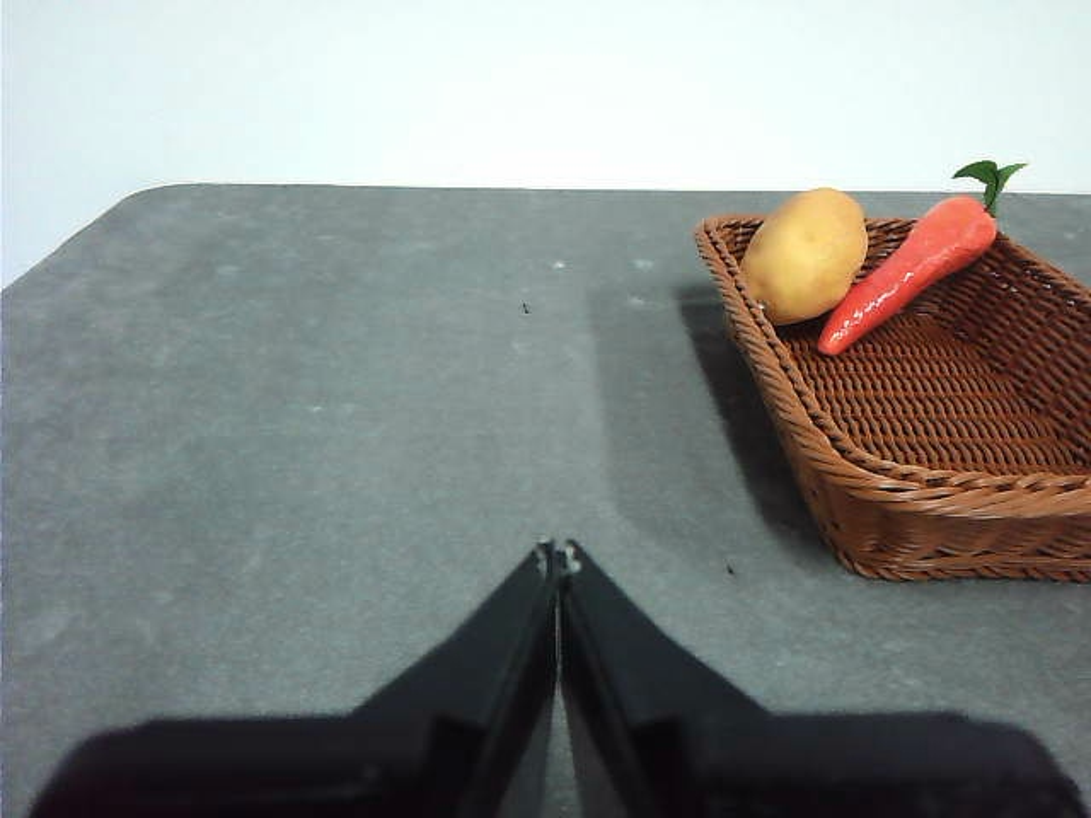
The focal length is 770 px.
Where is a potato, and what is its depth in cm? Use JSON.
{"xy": [805, 254], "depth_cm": 42.6}
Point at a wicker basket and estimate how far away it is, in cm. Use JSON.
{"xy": [938, 442], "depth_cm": 37.8}
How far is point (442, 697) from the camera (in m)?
0.081
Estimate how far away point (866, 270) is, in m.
0.492
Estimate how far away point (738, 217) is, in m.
0.503
